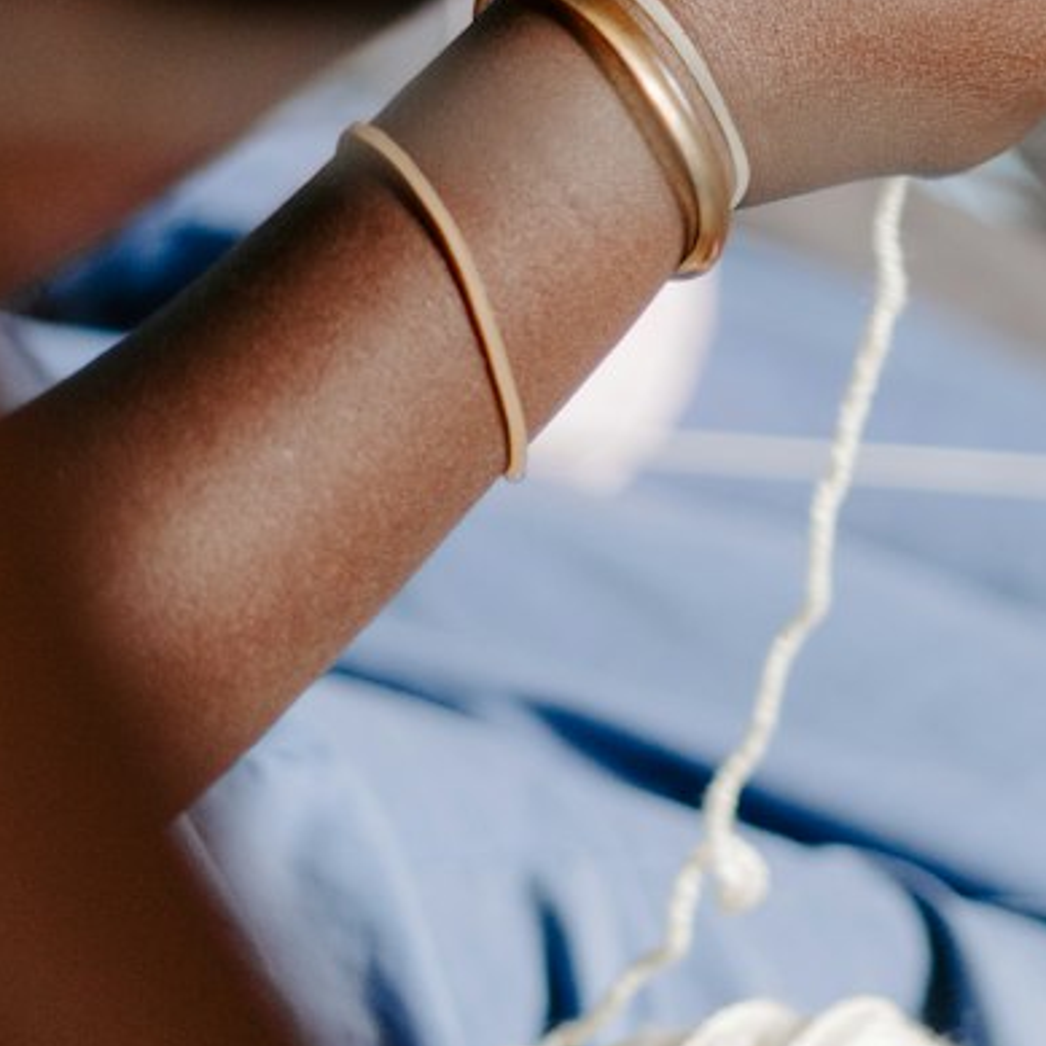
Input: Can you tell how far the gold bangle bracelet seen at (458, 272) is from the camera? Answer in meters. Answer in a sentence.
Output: From the lens, the gold bangle bracelet seen at (458, 272) is about 0.743 m away.
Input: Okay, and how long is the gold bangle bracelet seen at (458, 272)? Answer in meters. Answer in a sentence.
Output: At its longest, the gold bangle bracelet seen at (458, 272) measures roughly 0.057 m.
